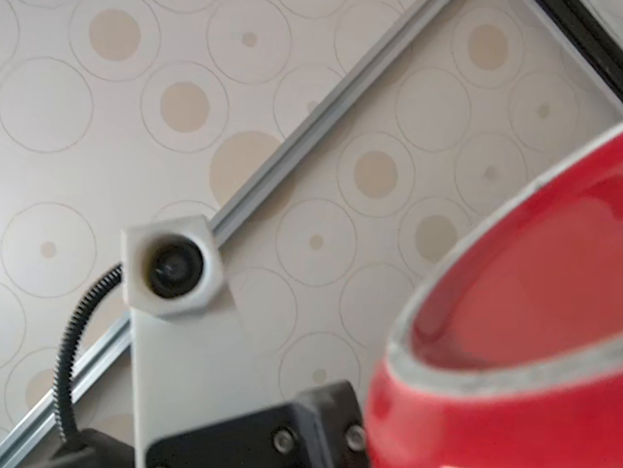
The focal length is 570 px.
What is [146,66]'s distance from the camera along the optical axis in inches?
27.81

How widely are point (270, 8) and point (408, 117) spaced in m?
0.214

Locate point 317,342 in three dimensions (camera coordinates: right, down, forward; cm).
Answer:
(1.2, 12.8, 72.1)

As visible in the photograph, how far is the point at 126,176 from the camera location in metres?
0.703

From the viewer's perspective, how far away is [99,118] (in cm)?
70.1

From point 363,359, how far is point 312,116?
29.2 cm

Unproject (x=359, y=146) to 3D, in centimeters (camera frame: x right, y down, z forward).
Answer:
(6.5, -10.5, 72.8)

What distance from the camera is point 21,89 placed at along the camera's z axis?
694 mm

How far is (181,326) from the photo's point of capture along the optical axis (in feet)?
0.690

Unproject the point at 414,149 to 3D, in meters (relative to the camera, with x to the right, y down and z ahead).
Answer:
(0.137, -0.102, 0.735)

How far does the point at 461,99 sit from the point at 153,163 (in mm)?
399

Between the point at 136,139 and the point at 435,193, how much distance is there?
0.377 meters

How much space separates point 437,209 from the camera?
73.8 cm

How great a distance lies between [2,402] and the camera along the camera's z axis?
0.687 m

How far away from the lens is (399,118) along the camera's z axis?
2.406ft

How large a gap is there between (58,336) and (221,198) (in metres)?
0.242

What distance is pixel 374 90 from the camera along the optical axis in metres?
0.730
